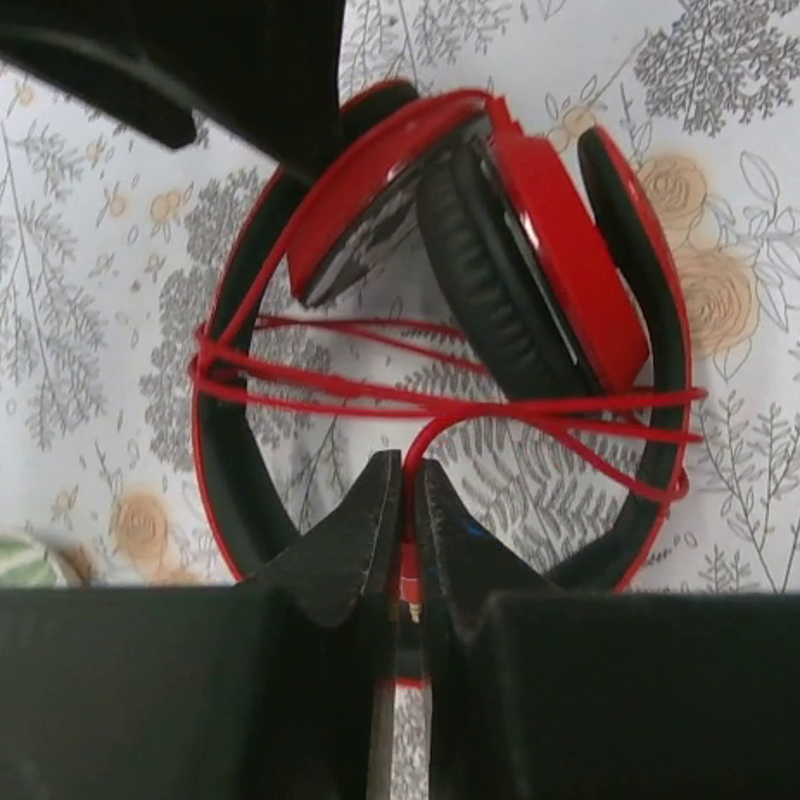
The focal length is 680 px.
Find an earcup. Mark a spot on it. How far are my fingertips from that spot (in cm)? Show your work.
Where the fingertips would meet: pixel (408, 473), depth ~ 14.9 cm
Earcup: pixel (495, 299), depth ~ 16.8 cm
Ahead = object depth - fingertip depth = 16.8 - 14.9 = 1.9 cm
Right of the fingertips ~ 2.1 cm
Down from the fingertips ~ -4.1 cm
Total distance = sqrt(ahead**2 + right**2 + down**2) = sqrt(1.9**2 + 2.1**2 + (-4.1)**2) = 5.0 cm
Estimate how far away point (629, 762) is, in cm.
2.9
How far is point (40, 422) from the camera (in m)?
0.312
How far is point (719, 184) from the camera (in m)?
0.235
